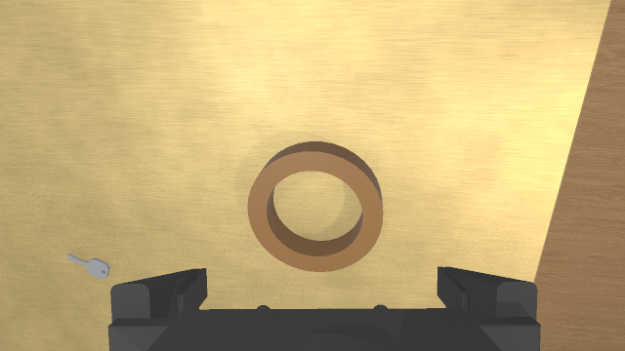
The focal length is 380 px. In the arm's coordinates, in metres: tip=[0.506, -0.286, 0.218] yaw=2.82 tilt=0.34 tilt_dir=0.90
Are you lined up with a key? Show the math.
Key: at (93, 266)
Spot straight below the gripper: (340, 173)
Gap right in the picture ~ -0.247 m
Gap up in the picture ~ -0.119 m
Picture right, in the arm's axes = (cos(yaw), sin(yaw)) = (cos(2.82), sin(2.82)) = (-0.949, 0.316)
Picture up, in the arm's axes = (-sin(yaw), cos(yaw)) = (-0.316, -0.949)
Move = gap right * picture right + gap up * picture up = -0.247 * (-0.949, 0.316) + (-0.119) * (-0.316, -0.949) = (0.272, 0.035) m
New position = tip + move = (0.506, -0.286) + (0.272, 0.035) = (0.778, -0.251) m
Distance to move = sqrt(0.272**2 + 0.035**2) = 0.274 m
Lined up (within 0.02 m)? 0.274 >= 0.02, so no
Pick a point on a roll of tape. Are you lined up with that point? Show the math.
Roll of tape: at (298, 245)
Spot straight below the gripper: (340, 173)
Gap right in the picture ~ -0.036 m
Gap up in the picture ~ -0.072 m
Picture right, in the arm's axes = (cos(yaw), sin(yaw)) = (cos(2.82), sin(2.82)) = (-0.949, 0.316)
Picture up, in the arm's axes = (-sin(yaw), cos(yaw)) = (-0.316, -0.949)
Move = gap right * picture right + gap up * picture up = -0.036 * (-0.949, 0.316) + (-0.072) * (-0.316, -0.949) = (0.057, 0.057) m
New position = tip + move = (0.506, -0.286) + (0.057, 0.057) = (0.563, -0.229) m
Distance to move = sqrt(0.057**2 + 0.057**2) = 0.081 m
Lined up (within 0.02 m)? 0.081 >= 0.02, so no
